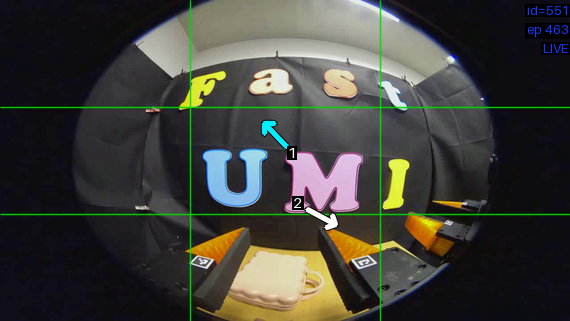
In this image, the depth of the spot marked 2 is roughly 593mm.
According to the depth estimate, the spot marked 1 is 607mm from the camera.
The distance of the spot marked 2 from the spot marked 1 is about 632mm.
